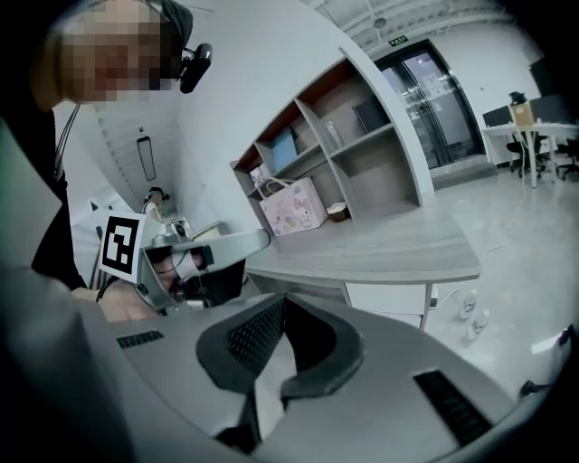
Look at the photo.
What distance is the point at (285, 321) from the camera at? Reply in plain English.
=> The range from the camera to the point at (285, 321) is 3.9 inches.
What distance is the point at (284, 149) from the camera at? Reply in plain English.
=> The range from the camera to the point at (284, 149) is 25.3 inches.
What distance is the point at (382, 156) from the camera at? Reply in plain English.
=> The range from the camera to the point at (382, 156) is 17.5 inches.
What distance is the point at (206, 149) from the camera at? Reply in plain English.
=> The range from the camera to the point at (206, 149) is 47.4 inches.
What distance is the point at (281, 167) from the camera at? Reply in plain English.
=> The range from the camera to the point at (281, 167) is 24.6 inches.
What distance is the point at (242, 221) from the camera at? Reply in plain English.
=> The range from the camera to the point at (242, 221) is 53.7 inches.
